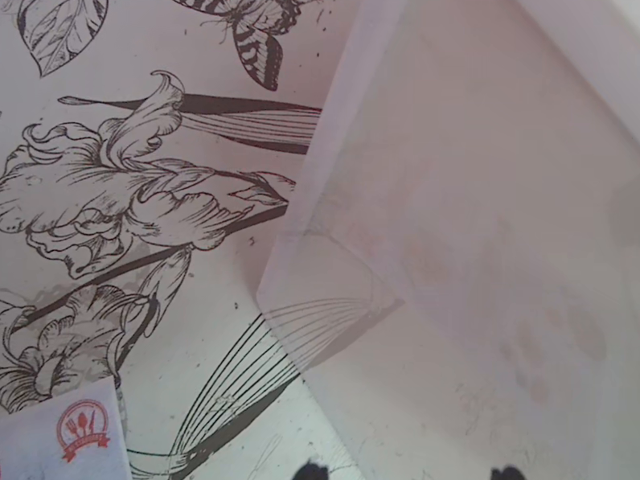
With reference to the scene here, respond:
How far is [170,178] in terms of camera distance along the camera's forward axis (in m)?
0.294

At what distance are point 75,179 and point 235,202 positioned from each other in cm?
7.8

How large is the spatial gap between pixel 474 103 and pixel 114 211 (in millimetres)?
231

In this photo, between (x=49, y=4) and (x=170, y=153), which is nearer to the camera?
(x=170, y=153)

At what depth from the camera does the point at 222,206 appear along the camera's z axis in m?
0.290

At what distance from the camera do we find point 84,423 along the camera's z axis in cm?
26.5

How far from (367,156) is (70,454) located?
0.200m

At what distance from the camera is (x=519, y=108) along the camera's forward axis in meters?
0.090

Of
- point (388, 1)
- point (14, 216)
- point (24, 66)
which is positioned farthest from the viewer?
point (24, 66)

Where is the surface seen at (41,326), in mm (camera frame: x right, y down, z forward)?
(-123, 35, 277)

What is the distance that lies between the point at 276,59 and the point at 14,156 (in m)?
0.138

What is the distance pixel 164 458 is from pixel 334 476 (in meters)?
0.074

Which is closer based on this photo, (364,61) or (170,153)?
(364,61)

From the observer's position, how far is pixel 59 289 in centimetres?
28.1

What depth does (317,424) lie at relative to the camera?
0.855 feet

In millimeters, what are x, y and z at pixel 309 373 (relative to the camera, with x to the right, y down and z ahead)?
(-3, 55, 254)

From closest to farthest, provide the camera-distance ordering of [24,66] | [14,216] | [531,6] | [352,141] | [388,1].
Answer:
[531,6], [388,1], [352,141], [14,216], [24,66]

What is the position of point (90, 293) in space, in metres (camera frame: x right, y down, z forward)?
(-0.104, 0.022, 0.280)

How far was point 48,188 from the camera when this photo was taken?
0.294 metres

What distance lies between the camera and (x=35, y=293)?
281 millimetres

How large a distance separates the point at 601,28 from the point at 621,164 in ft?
0.067

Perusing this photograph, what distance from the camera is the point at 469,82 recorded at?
9.7 cm
